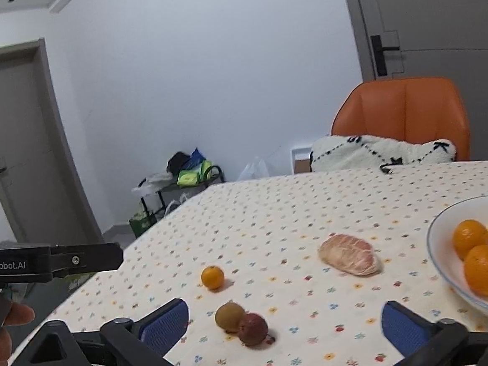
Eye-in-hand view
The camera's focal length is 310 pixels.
Q: Let me know whether the dark red round fruit at x=252, y=331 exceeds 0.039 m in width.
A: No.
Q: Is the peeled pomelo segment at x=349, y=254 nearer the camera than the dark red round fruit at x=252, y=331, or is it the reverse?
A: dark red round fruit
